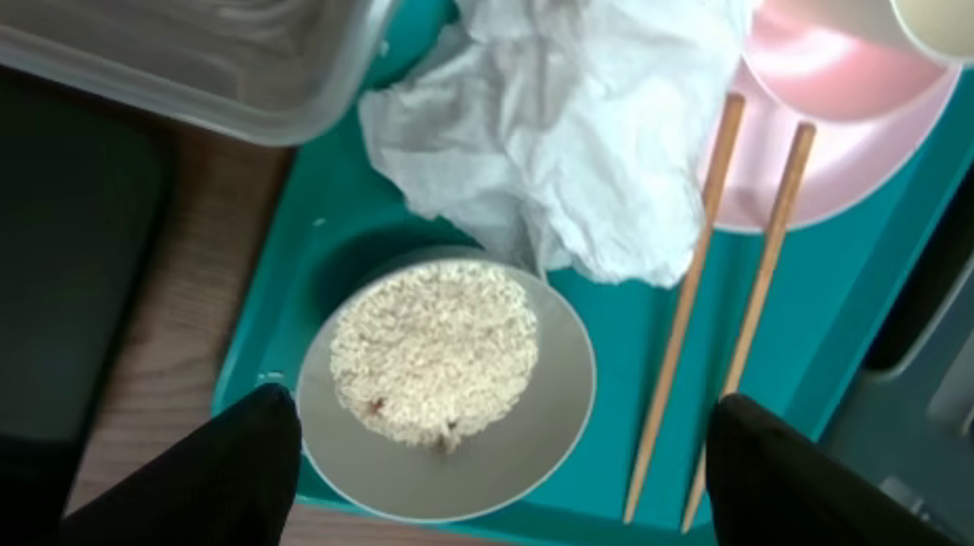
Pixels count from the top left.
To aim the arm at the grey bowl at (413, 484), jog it 0.04 m to the left and 0.18 m down.
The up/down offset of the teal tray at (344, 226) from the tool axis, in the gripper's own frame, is 0.07 m down.
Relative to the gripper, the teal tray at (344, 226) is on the left.
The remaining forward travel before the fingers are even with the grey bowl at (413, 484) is 0.14 m.
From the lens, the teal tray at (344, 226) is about 0.29 m away.
